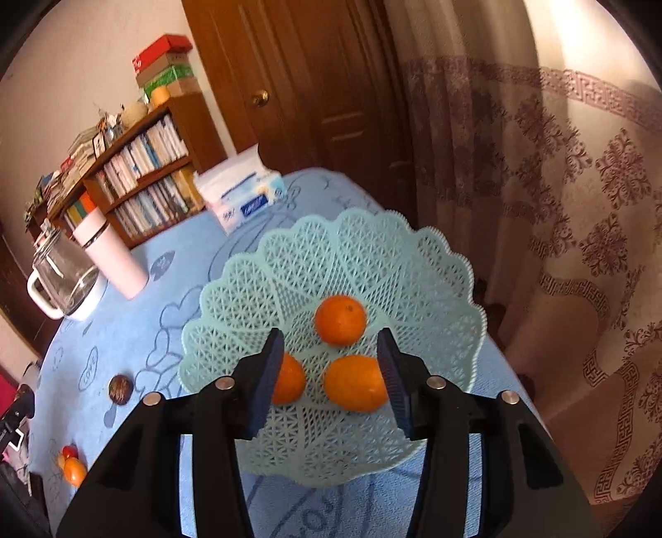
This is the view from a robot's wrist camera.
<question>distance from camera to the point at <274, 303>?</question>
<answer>23.5 cm</answer>
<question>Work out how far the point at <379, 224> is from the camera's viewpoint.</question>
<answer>21.6 cm</answer>
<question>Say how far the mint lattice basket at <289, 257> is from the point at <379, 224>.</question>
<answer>9.0 cm</answer>
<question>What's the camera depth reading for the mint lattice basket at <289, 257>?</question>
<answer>24.4 cm</answer>
